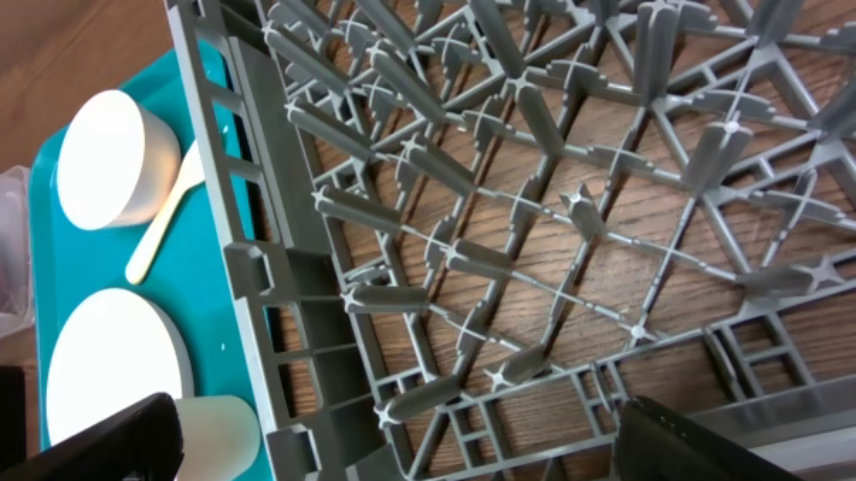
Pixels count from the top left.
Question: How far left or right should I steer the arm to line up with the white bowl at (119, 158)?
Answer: left: 23.0 cm

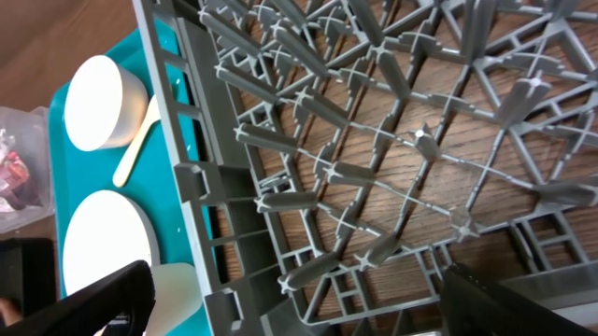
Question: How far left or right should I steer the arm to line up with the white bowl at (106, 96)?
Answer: left: 23.0 cm

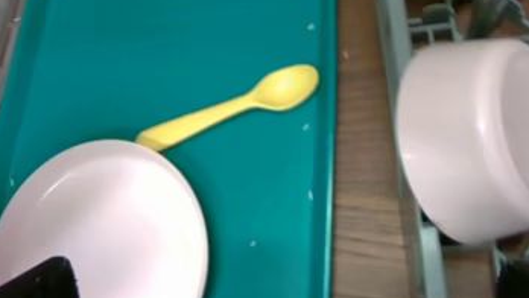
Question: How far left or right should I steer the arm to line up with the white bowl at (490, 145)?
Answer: right: 9.6 cm

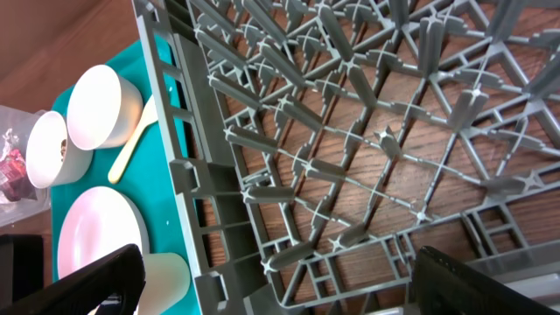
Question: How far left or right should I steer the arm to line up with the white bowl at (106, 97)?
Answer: left: 24.3 cm

